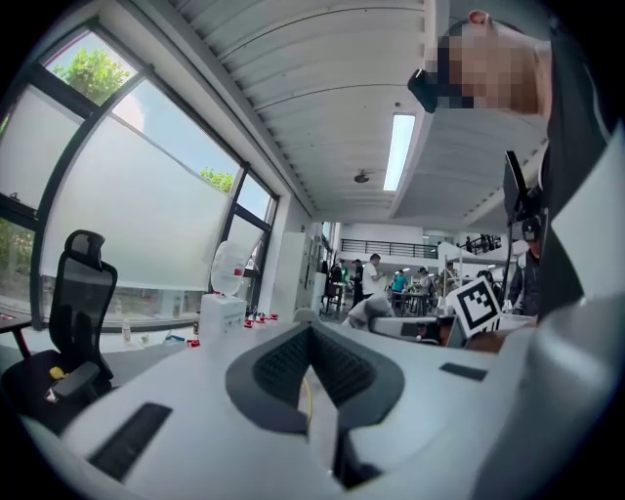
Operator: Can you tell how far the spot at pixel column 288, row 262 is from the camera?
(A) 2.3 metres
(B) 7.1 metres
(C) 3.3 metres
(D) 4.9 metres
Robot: (A)
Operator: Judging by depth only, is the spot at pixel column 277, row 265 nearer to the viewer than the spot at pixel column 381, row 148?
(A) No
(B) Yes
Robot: (A)
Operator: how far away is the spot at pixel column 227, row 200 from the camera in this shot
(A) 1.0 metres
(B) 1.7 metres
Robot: (B)
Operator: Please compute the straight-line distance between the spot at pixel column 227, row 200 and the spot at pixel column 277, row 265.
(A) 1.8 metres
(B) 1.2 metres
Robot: (B)
